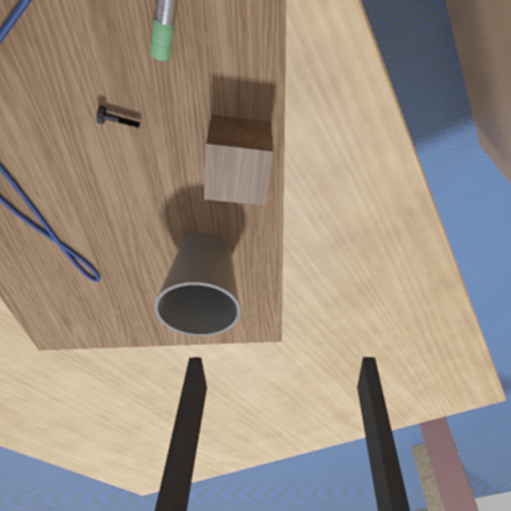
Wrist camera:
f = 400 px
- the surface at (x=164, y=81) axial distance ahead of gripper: 260 mm.
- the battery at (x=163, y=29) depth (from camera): 277 mm.
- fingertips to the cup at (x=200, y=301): 326 mm.
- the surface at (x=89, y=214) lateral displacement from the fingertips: Left by 191 mm.
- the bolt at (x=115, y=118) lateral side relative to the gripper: Left.
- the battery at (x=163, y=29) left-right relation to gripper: Left.
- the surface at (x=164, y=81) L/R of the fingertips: Left.
